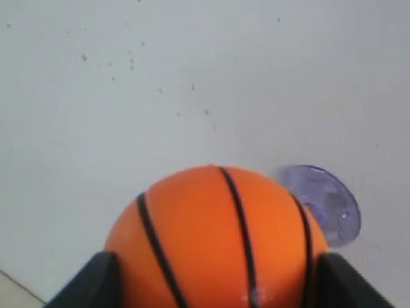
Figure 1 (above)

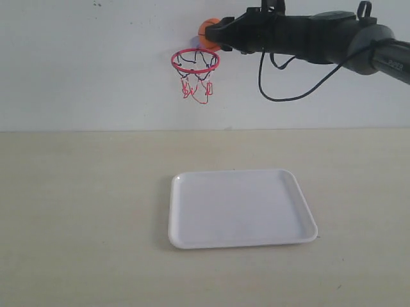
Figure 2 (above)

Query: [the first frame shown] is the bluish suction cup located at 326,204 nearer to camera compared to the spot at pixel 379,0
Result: no
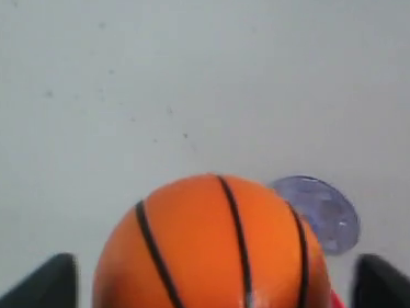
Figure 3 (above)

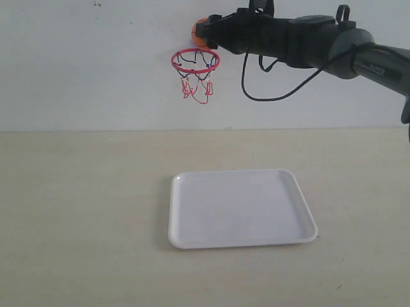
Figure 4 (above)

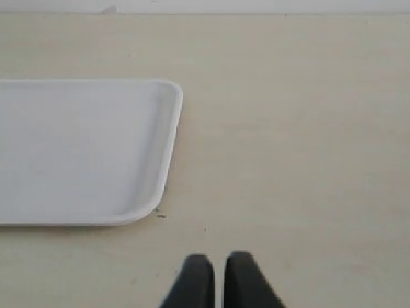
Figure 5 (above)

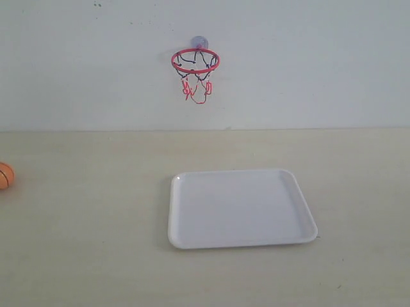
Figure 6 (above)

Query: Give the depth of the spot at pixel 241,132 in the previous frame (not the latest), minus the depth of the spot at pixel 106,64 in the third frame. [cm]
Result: 21
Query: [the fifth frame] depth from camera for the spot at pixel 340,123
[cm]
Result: 47
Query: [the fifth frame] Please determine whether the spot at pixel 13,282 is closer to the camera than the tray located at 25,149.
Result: yes
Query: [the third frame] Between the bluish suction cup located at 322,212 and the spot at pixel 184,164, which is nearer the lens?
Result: bluish suction cup located at 322,212
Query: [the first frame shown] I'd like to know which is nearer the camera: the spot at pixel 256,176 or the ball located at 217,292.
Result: ball located at 217,292
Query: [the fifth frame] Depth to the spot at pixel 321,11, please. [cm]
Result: 65
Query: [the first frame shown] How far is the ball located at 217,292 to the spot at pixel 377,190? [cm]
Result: 13
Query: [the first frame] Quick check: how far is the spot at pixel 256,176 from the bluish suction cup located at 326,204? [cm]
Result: 11
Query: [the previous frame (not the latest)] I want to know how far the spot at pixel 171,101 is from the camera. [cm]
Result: 51
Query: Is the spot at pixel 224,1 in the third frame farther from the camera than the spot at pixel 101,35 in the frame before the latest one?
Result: no
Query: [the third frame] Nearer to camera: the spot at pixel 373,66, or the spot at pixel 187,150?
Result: spot at pixel 373,66
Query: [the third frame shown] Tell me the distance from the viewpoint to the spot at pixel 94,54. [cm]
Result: 25
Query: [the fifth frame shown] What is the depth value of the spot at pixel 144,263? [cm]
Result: 35
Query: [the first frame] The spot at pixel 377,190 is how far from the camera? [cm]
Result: 21
